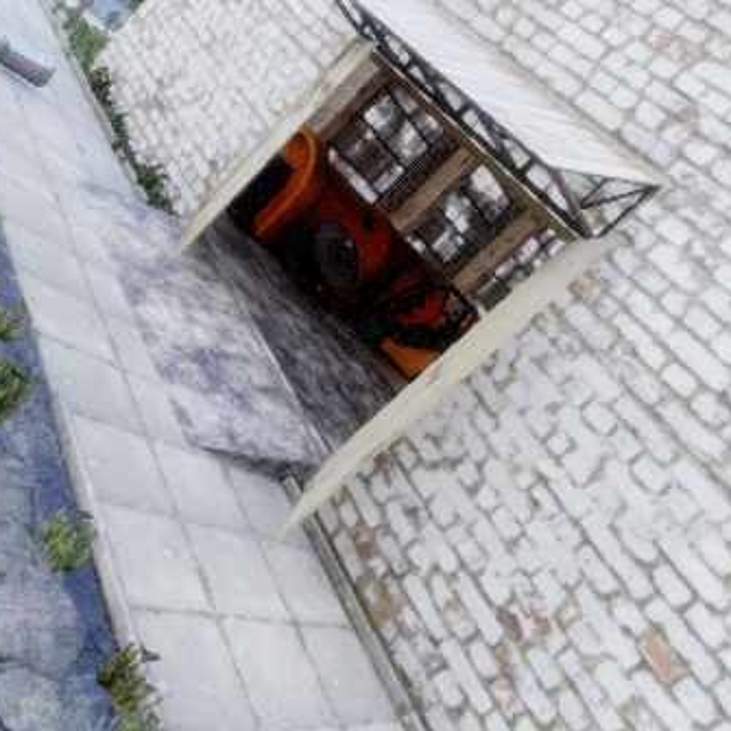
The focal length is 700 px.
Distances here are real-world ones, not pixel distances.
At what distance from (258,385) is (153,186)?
16.3ft

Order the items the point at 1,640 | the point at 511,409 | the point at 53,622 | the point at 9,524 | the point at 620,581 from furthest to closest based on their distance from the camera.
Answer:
the point at 511,409
the point at 620,581
the point at 9,524
the point at 53,622
the point at 1,640

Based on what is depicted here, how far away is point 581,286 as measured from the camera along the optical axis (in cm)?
761

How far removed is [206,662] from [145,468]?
1967mm

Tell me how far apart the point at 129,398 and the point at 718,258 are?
600cm

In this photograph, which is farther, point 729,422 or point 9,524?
point 729,422

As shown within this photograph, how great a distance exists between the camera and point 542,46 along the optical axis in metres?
9.15

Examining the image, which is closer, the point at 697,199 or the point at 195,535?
the point at 195,535

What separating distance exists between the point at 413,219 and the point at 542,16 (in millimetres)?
12591

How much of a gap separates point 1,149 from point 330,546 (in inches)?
254

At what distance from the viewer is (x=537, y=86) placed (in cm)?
884

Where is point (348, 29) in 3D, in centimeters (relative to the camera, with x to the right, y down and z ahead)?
(-25, -525, 1151)

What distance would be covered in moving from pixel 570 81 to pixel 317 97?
10.9 feet

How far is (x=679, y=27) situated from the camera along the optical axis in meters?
8.14

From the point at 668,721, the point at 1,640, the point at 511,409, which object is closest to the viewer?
the point at 1,640

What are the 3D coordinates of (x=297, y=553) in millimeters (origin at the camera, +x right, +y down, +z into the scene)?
(-708, 2013, 7304)

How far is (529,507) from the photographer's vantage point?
23.0 feet

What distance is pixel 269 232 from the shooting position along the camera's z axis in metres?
15.0

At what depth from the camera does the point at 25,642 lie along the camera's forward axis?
397 cm

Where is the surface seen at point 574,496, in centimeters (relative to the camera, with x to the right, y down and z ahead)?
(209, 132, 680)

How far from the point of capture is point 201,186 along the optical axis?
40.0 feet

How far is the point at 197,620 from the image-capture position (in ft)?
17.3

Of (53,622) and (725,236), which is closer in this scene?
(53,622)
